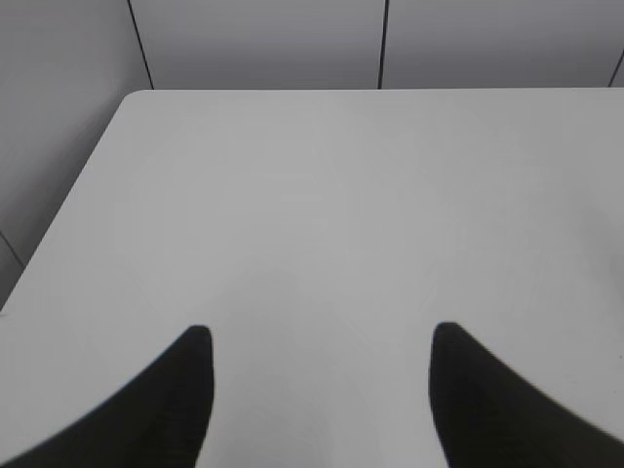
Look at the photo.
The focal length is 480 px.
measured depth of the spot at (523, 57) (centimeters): 71.9
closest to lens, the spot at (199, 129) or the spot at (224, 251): spot at (224, 251)
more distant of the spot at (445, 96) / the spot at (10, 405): spot at (445, 96)
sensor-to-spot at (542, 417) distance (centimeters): 7.8
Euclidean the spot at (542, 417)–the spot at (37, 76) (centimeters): 58.8
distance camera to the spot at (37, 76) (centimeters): 52.5
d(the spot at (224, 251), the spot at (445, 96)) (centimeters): 38.3
